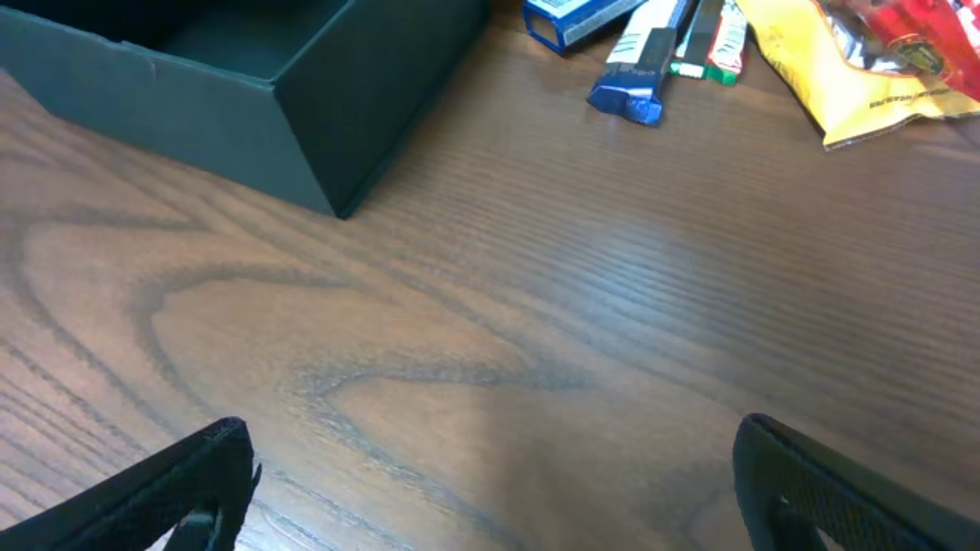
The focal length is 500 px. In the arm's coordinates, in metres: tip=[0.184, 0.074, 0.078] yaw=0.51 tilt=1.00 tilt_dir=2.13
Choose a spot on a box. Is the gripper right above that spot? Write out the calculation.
Box: pixel (273, 91)
Where the gripper would land: (502, 515)
Gap right in the image ≈ -0.077 m
Gap up in the image ≈ 0.126 m
Image right, in the arm's axes = (cos(yaw), sin(yaw)) = (cos(0.51), sin(0.51)) = (0.873, 0.488)
Image up, in the arm's axes = (-sin(yaw), cos(yaw)) = (-0.488, 0.873)
Move = gap right * image right + gap up * image up = -0.077 * (0.873, 0.488) + 0.126 * (-0.488, 0.873) = (-0.129, 0.072) m
Target = tip + move = (0.184, 0.074) + (-0.129, 0.072) = (0.055, 0.146) m
Length of the move = sqrt((-0.129)^2 + 0.072^2) = 0.148 m
Lined up (within 0.02 m)? 0.148 >= 0.02, so no
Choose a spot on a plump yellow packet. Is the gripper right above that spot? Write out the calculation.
Plump yellow packet: pixel (862, 101)
Where the gripper would land: (502, 515)
Gap right in the image ≈ 0.170 m
Gap up in the image ≈ 0.171 m
Image right, in the arm's axes = (cos(yaw), sin(yaw)) = (cos(0.51), sin(0.51)) = (0.873, 0.488)
Image up, in the arm's axes = (-sin(yaw), cos(yaw)) = (-0.488, 0.873)
Move = gap right * image right + gap up * image up = 0.170 * (0.873, 0.488) + 0.171 * (-0.488, 0.873) = (0.065, 0.232) m
Target = tip + move = (0.184, 0.074) + (0.065, 0.232) = (0.249, 0.306) m
Length of the move = sqrt(0.065^2 + 0.232^2) = 0.241 m
Lined up (within 0.02 m)? 0.241 >= 0.02, so no
